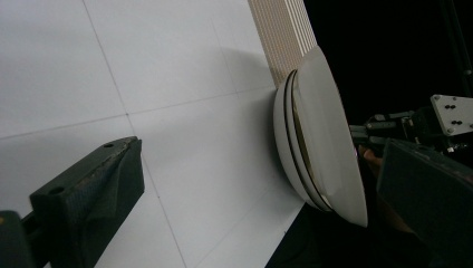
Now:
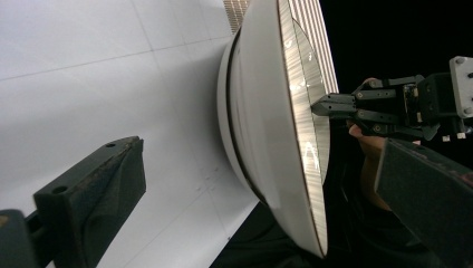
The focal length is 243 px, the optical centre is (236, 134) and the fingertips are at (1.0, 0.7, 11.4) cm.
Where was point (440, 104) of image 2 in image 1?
[429, 128]
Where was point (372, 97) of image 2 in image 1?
[378, 127]
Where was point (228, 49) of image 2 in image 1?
[281, 90]
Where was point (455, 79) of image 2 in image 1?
[437, 110]
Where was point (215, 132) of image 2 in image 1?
[270, 151]
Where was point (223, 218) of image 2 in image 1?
[281, 214]
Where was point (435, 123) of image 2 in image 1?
[430, 145]
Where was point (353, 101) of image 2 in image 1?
[364, 129]
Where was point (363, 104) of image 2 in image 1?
[372, 133]
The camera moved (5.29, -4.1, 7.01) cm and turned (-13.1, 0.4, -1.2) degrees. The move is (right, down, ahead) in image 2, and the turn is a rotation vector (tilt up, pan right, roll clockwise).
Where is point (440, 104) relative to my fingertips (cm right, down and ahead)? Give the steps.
In image 1: (429, 128)
Lens distortion: small
Corrected for the turn = (429, 128) rotated by (13.1, -0.4, 1.2) degrees = (433, 76)
Shift in y = 76 - 104 = -28 px
Pixels from centre = 76 - 134 = -58 px
Depth = (focal length * move down - pixels from centre * move ahead) / shift = (243 * (-4.1) - (-58) * 7.01) / (-28) = (-996.3 - (-406.58)) / (-28) = -589.72 / (-28) = 21.1 cm
Right of the camera ≈ 17.9 cm
Down from the camera ≈ -2.6 cm
Offset = (right, down, depth) - fingertips = (17.9, -2.6, 21.1) - (1.0, 0.7, 11.4) = (16.9, -3.3, 9.7) cm
If I closed now, would that point be between the fingertips? no
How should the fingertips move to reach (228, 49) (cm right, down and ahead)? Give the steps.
In image 1: (281, 90)
Lens distortion: small
Corrected for the turn = (281, 90) rotated by (13.1, -0.4, 1.2) degrees = (284, 30)
Shift in x = 284 - 228 = 56 px
Pixels from centre = 284 - 236 = 48 px
Depth = (focal length * move right - pixels from centre * move ahead) / shift = (243 * 5.29 - 48 * 7.01) / 56 = (1285.47 - 336.48) / 56 = 948.99 / 56 = 16.9 cm
Right of the camera = (x - centre x) * depth / focal length = (228 - 236) * 16.9 / 243 = -0.6 cm
Down from the camera = (y - centre y) * depth / focal length = (49 - 134) * 16.9 / 243 = -5.9 cm
Offset = (right, down, depth) - fingertips = (-0.6, -5.9, 16.9) - (1.0, 0.7, 11.4) = (-1.6, -6.6, 5.5) cm
If I closed now, would that point be between the fingertips? no
